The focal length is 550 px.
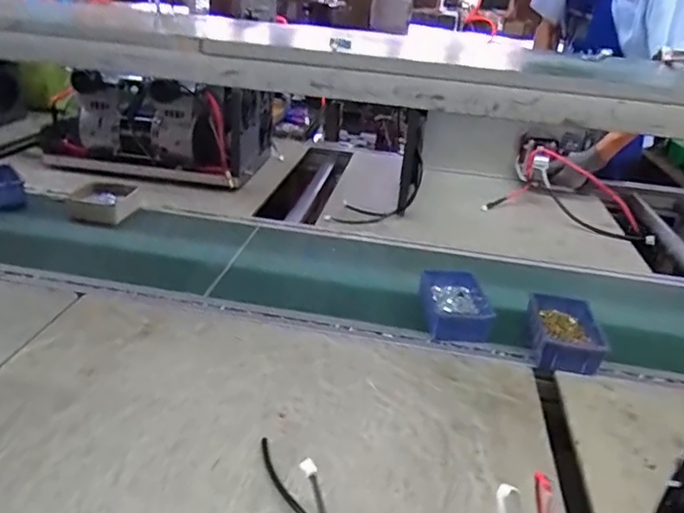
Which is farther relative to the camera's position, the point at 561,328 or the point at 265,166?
the point at 265,166

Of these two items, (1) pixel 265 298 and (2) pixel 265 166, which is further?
(2) pixel 265 166

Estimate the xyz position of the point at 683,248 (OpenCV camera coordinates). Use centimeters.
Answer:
(84.2, -1.9, 136.3)

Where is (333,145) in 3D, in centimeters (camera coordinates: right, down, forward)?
(-2.8, -36.4, 181.8)

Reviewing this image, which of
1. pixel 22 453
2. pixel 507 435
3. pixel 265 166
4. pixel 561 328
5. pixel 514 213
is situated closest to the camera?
pixel 22 453

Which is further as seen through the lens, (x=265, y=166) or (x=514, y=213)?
(x=265, y=166)

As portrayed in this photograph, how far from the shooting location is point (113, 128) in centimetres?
139.8

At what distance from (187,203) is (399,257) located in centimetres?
50.4

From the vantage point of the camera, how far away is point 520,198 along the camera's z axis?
55.34 inches

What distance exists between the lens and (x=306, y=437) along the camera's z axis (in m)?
0.649

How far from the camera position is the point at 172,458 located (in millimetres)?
602

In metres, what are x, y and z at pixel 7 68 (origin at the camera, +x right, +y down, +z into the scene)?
(-1.022, -0.573, 1.684)

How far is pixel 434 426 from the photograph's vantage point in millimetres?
682

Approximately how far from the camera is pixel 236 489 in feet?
1.891

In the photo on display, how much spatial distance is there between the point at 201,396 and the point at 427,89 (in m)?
0.485

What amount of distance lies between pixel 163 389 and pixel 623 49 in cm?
147.6

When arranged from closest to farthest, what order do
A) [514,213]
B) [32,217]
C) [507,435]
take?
[507,435] < [32,217] < [514,213]

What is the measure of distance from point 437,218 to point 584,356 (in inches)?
22.60

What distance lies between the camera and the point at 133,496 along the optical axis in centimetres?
55.9

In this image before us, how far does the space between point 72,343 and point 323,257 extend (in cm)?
46.2

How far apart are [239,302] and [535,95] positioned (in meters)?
0.538

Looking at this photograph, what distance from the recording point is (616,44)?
4.982ft

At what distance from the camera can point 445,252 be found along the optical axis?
1142mm
